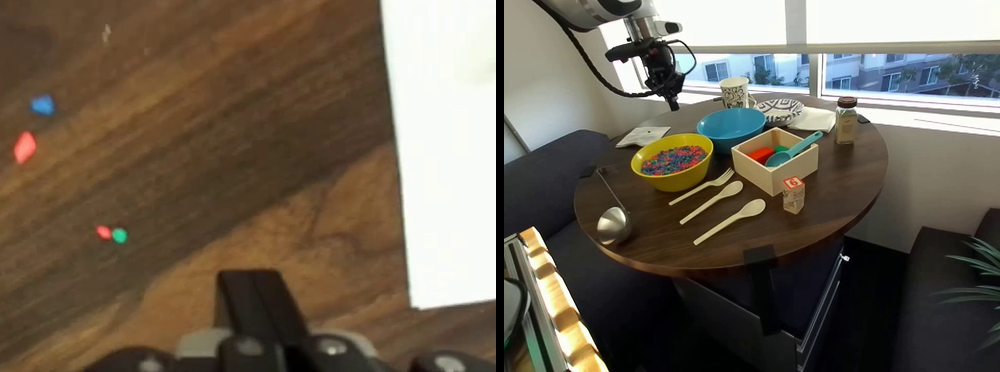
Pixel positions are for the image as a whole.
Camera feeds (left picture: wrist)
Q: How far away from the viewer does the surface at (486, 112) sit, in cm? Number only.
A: 23.5
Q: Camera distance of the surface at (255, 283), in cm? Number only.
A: 16.0
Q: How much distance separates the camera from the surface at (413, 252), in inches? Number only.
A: 9.7
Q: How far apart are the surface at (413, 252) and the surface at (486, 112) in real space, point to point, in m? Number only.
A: 0.048
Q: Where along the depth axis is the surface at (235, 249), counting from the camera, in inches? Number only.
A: 9.6
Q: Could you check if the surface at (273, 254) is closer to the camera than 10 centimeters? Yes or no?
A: no
